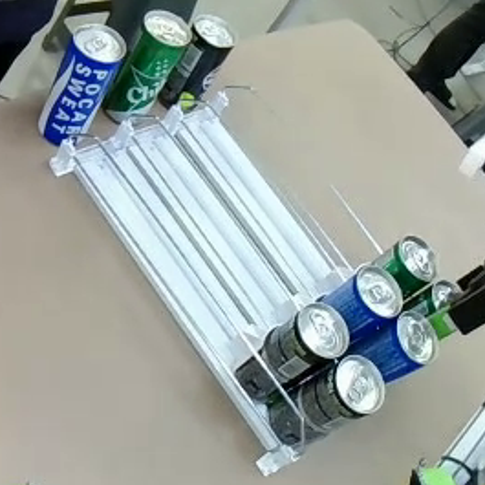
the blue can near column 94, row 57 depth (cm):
57.8
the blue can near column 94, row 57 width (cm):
5.0
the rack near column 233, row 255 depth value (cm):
70.0
